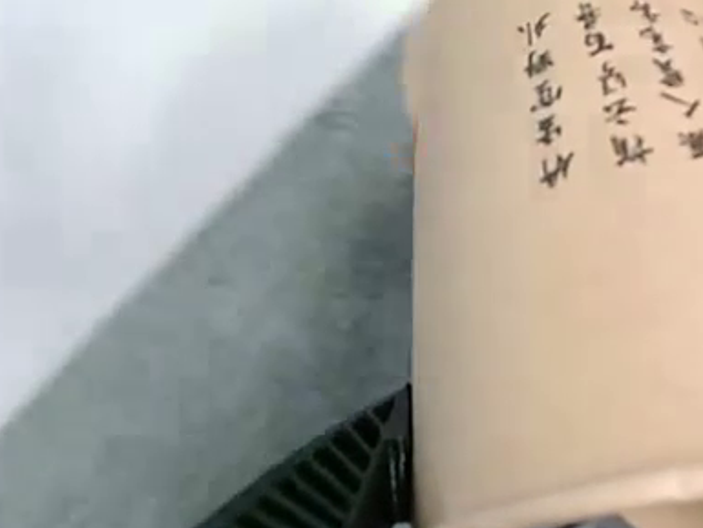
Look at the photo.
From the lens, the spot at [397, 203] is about 40.5 centimetres away.
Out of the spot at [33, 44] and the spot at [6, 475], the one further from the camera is the spot at [6, 475].
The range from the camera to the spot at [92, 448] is 48.4 centimetres.
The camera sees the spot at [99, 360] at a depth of 49.9 centimetres.
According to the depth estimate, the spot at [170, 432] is 45.3 centimetres from the camera.
